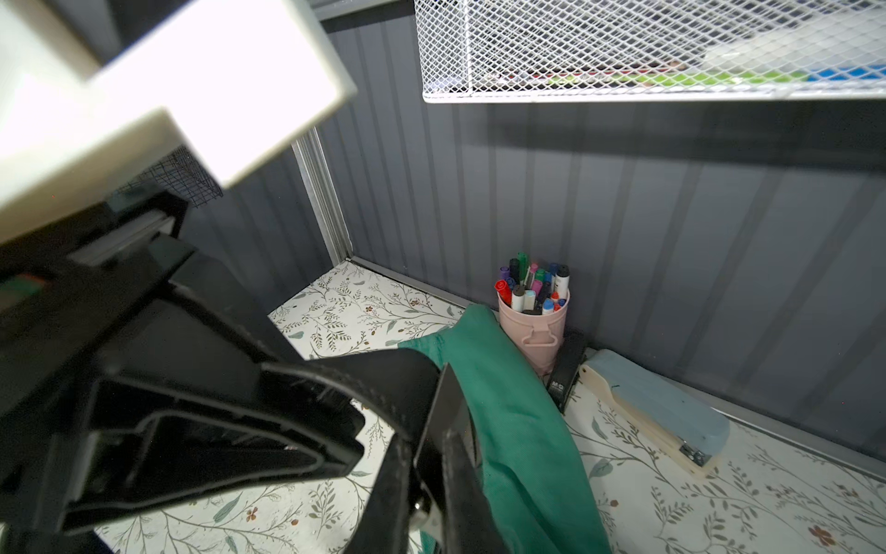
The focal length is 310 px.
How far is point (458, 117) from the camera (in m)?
0.444
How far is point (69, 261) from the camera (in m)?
0.073
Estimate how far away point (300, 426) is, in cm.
9.4
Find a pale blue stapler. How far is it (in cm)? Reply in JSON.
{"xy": [687, 430], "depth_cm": 32.0}
